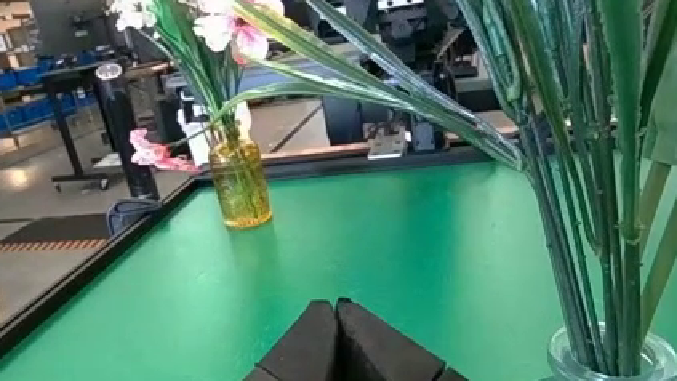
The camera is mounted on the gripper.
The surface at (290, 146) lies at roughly 99.0 centimeters from the camera.
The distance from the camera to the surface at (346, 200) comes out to 67.5 centimeters.
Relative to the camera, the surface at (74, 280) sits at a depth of 53.9 centimeters.
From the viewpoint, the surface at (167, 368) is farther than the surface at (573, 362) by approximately 22.5 centimeters.
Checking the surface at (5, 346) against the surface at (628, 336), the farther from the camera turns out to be the surface at (5, 346).
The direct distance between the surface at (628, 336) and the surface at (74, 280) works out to 54.0 centimeters.
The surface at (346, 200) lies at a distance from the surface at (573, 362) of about 51.9 centimeters.
